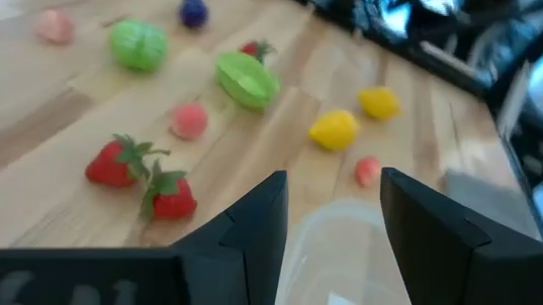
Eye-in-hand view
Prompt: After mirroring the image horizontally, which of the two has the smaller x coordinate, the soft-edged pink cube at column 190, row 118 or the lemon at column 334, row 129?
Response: the lemon

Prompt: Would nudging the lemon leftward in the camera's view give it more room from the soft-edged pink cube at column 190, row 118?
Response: no

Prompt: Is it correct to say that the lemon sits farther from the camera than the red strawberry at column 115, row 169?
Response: yes

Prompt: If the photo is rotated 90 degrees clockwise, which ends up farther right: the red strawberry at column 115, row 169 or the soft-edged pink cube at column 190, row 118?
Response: the soft-edged pink cube

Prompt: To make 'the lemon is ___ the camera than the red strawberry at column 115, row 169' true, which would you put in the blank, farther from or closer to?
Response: farther from

